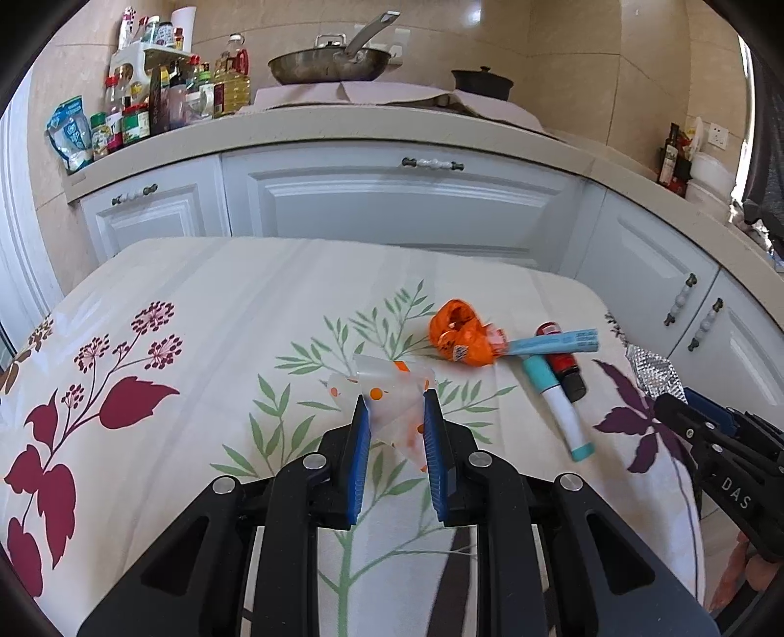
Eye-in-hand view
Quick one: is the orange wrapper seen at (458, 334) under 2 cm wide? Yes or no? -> No
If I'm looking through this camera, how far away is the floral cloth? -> 19.3 cm
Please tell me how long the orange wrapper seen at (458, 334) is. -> 5.4 cm
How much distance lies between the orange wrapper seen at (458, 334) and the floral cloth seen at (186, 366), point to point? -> 21.1 cm
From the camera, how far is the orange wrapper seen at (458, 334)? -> 20.8 cm
